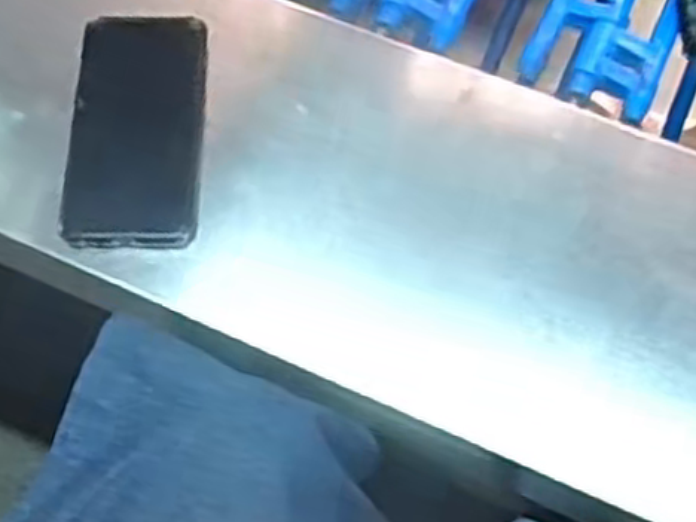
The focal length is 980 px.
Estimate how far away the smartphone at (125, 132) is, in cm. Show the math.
Edge pixels: (143, 17), (127, 248)
Real span across the view ≈ 14.4 cm
Span in the image = √((143 - 127)² + (248 - 17)²) = 232 px
Distance = focal length × real span / span in the image = 980 × 14.4 / 232 = 60.8 cm
